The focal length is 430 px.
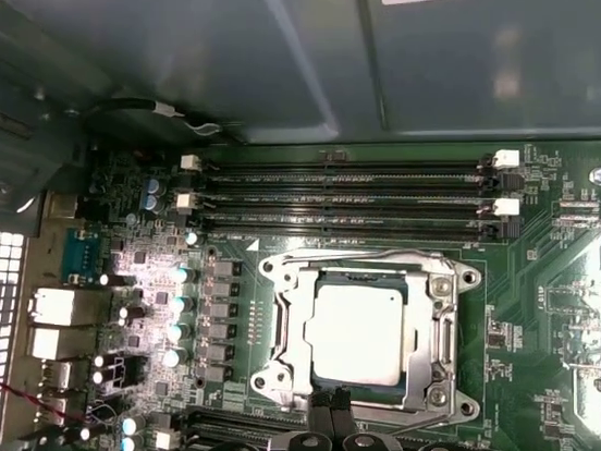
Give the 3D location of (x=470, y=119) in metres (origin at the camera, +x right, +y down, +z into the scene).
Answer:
(0.071, -0.045, 0.181)

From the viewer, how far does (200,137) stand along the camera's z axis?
22.4 cm

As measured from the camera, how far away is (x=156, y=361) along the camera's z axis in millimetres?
224

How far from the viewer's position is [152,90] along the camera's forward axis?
0.592 ft

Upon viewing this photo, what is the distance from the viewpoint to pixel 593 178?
185 millimetres

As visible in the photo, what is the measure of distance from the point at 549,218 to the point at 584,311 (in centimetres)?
4.1

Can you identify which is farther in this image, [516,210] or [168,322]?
[168,322]

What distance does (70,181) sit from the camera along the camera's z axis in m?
0.233

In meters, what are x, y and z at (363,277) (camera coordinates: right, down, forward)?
(0.029, 0.024, 0.202)

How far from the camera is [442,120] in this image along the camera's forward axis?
0.604 ft

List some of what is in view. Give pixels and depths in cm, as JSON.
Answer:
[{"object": "silver cpu cover", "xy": [296, 334], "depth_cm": 20.0}, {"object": "grey case wall", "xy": [277, 45], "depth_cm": 13.9}]

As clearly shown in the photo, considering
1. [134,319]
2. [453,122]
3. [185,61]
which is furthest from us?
[134,319]

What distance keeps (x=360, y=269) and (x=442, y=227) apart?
1.63 inches

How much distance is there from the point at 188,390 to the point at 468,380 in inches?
5.27

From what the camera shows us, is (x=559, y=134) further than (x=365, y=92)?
Yes

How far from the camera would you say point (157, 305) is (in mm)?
228

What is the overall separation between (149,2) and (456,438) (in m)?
0.199

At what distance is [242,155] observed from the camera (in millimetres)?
227
